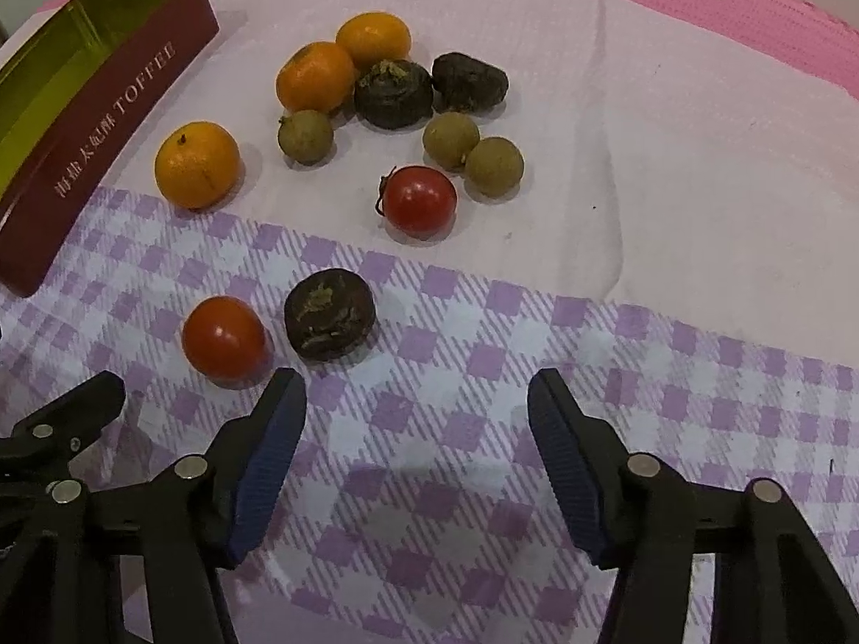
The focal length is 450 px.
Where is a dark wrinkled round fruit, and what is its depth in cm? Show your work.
Position in the image: (331, 306)
Edge pixels: (285, 328), (373, 299)
Span in the image = sqrt((373 - 285)^2 + (328 - 299)^2) = 93 px
Physical span: about 3.2 cm
Distance = focal length * physical span / span in the image = 450 * 3.2 / 93 = 15.5 cm
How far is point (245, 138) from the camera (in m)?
0.22
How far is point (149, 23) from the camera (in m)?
0.21
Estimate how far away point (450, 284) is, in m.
0.17
